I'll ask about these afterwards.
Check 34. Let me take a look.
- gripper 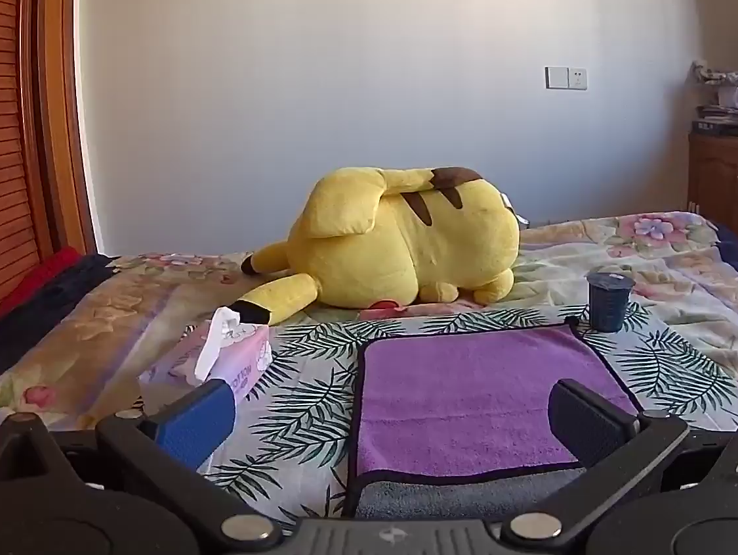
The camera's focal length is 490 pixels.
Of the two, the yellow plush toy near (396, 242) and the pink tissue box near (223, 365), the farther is the yellow plush toy.
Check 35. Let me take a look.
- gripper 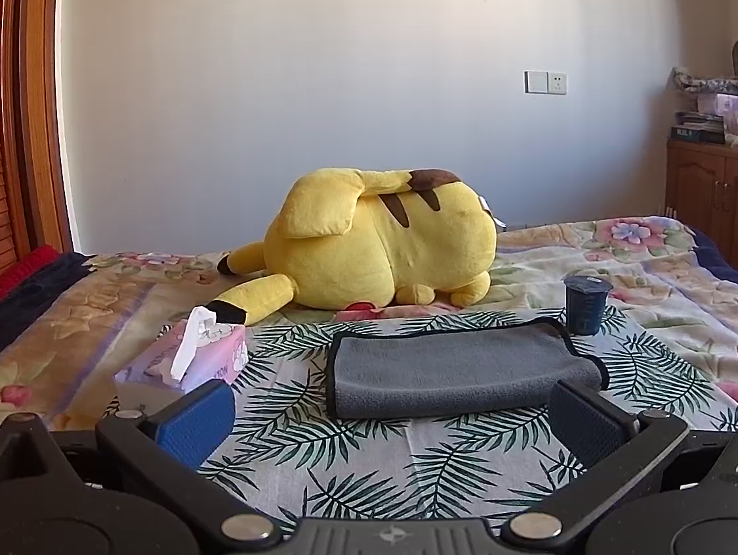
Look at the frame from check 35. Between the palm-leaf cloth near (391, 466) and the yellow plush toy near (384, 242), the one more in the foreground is the palm-leaf cloth.
